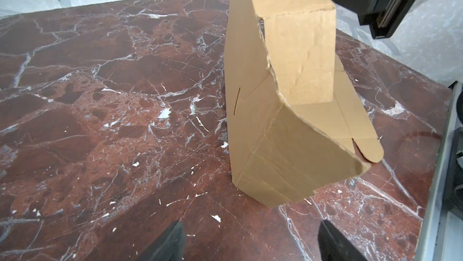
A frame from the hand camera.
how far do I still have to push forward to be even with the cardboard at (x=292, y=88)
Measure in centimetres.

5.9

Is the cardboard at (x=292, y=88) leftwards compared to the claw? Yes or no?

No

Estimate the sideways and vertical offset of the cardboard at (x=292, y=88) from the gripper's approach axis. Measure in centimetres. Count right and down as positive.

2.8, -5.6

